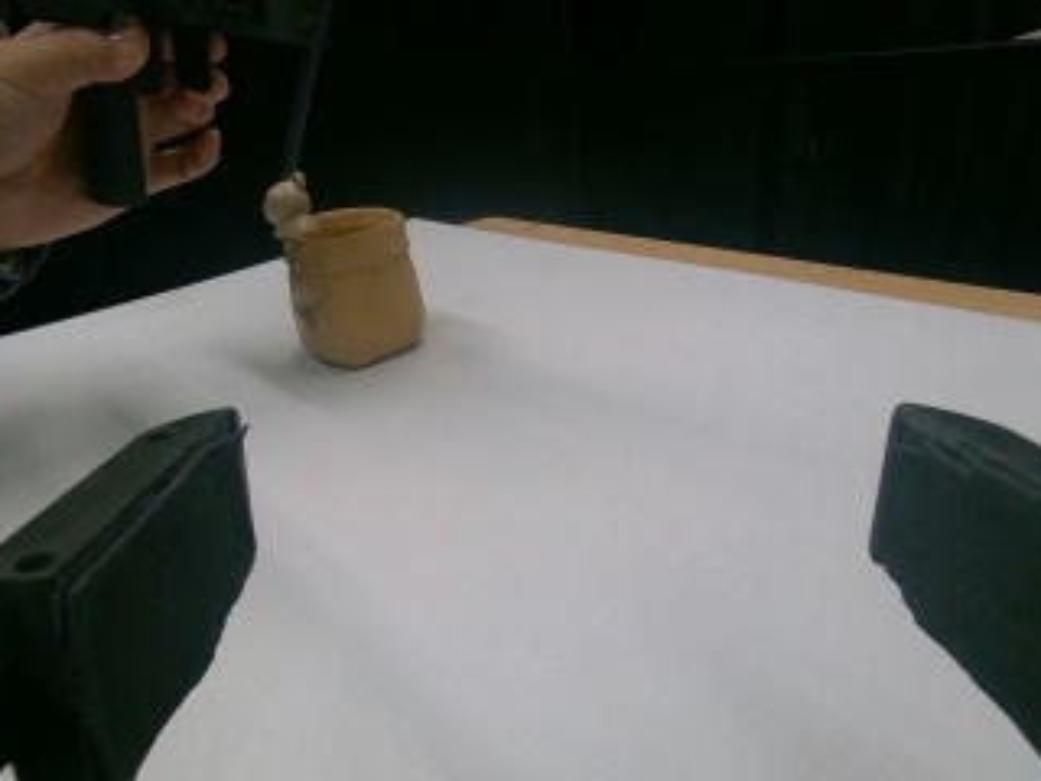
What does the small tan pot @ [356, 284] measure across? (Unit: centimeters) 7.2 centimeters
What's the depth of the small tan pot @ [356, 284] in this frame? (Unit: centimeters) 38.9 centimeters
